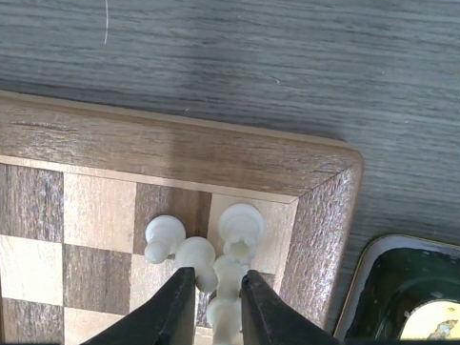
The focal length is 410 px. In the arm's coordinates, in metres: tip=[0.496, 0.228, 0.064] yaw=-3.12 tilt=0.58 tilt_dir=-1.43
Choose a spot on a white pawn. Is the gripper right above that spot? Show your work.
White pawn: pixel (165, 233)
Going straight down, the gripper lands at: (218, 265)
Offset right in the picture ≈ -0.021 m
Offset up in the picture ≈ 0.011 m
Picture right, in the arm's axes = (cos(yaw), sin(yaw)) = (cos(-3.12), sin(-3.12)) = (-1.000, -0.022)
Picture up, in the arm's axes = (-sin(yaw), cos(yaw)) = (0.022, -1.000)
Move = offset right × picture right + offset up × picture up = -0.021 × (-1.000, -0.022) + 0.011 × (0.022, -1.000) = (0.021, -0.011) m
Target = tip + move = (0.496, 0.228) + (0.021, -0.011) = (0.517, 0.217) m
Distance to move = √(0.021² + (-0.011)²) = 0.024 m
Lined up (within 0.02 m)? 0.024 ≥ 0.02, so no
